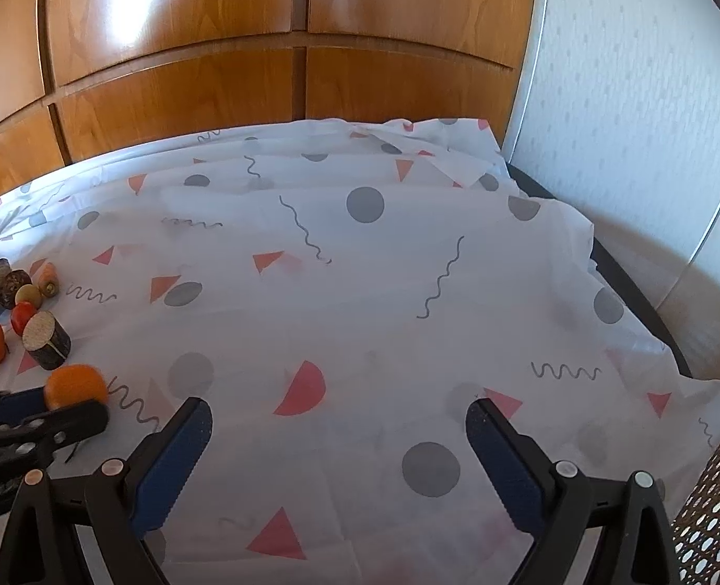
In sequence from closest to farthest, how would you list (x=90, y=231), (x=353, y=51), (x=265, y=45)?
(x=90, y=231)
(x=265, y=45)
(x=353, y=51)

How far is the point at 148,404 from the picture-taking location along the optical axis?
14.6cm

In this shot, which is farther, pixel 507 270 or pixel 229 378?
pixel 507 270

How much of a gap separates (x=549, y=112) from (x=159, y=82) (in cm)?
61.4

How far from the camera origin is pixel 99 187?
0.876 ft

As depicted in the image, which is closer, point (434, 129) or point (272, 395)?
point (272, 395)

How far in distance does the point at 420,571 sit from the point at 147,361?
0.194m

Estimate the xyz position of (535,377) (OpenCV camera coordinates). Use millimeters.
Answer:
(120, 56, 189)

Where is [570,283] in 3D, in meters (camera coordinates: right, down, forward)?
(0.183, -0.009, 0.235)

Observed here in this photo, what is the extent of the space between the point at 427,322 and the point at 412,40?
0.430m

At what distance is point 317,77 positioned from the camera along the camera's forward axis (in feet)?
1.261

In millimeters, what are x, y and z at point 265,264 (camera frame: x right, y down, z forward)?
(-72, -22, 239)

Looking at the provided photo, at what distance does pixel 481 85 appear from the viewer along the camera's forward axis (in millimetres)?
446

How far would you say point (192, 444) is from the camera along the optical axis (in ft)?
0.278

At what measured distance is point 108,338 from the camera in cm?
17.3

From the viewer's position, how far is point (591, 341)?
215mm

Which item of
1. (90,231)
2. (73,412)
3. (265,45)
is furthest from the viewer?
(265,45)

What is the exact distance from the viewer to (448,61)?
15.98 inches

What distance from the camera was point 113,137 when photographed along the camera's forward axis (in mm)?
333

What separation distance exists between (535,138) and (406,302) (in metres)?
0.475

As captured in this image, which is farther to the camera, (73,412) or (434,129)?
(434,129)

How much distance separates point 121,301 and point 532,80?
67.6cm

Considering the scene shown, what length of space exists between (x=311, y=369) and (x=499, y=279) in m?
0.168
